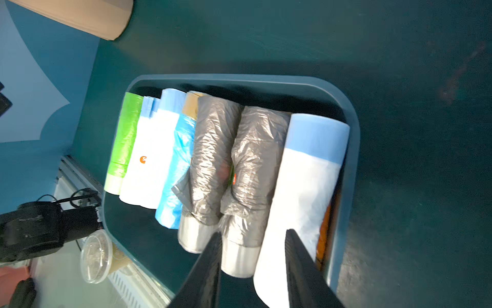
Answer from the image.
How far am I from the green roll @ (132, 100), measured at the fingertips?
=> 26.6 centimetres.
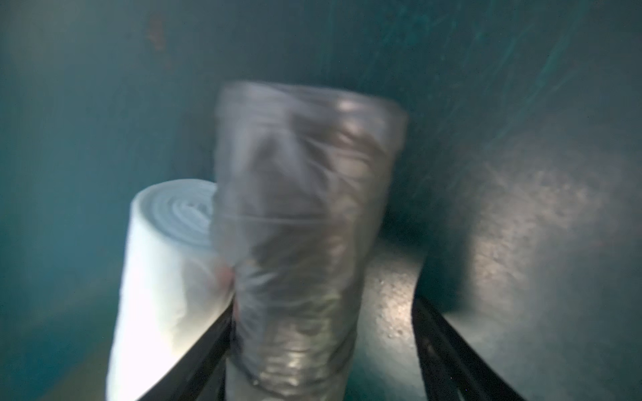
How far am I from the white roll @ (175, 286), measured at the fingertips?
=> 6.2 centimetres.
